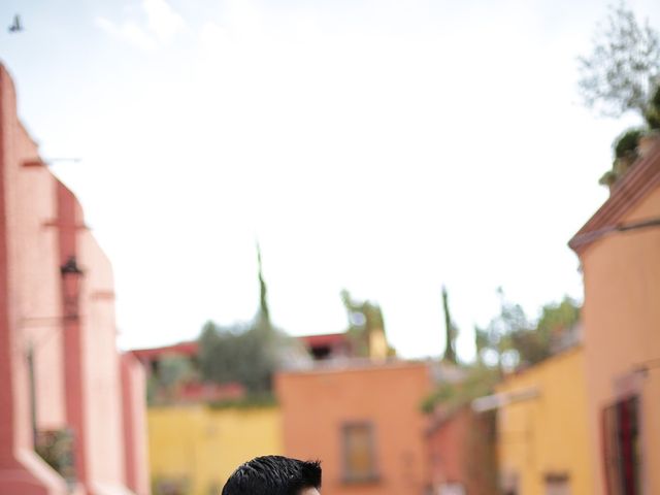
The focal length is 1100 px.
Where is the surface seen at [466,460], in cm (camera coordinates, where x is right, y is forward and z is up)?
(252, 2027, -393)

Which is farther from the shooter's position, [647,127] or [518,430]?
[518,430]

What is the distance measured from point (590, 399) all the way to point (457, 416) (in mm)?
11636

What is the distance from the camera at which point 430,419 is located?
26.1 metres

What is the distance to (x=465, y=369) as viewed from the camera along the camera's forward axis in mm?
24812

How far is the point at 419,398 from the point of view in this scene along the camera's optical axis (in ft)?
85.8

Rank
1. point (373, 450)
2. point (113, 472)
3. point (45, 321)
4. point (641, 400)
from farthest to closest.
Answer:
point (373, 450)
point (113, 472)
point (45, 321)
point (641, 400)

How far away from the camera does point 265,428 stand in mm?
30219

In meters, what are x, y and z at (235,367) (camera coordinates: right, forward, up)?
(-2.95, 34.28, -3.75)

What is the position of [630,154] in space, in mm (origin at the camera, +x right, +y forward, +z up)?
(2475, 9031, 768)

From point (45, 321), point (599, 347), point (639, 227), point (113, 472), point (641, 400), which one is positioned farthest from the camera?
point (113, 472)

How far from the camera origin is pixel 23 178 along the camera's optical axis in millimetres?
12406

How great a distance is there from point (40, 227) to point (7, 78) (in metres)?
2.68

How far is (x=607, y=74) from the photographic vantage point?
870 centimetres

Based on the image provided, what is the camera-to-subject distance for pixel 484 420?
19953 millimetres

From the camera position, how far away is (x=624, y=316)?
8.48m

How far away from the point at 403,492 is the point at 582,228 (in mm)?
17429

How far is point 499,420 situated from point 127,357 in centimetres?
691

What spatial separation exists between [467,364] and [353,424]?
3.55m

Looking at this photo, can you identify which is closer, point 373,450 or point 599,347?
point 599,347

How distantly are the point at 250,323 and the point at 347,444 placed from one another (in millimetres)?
9895

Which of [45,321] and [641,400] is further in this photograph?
[45,321]

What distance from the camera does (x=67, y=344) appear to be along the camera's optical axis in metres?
15.1
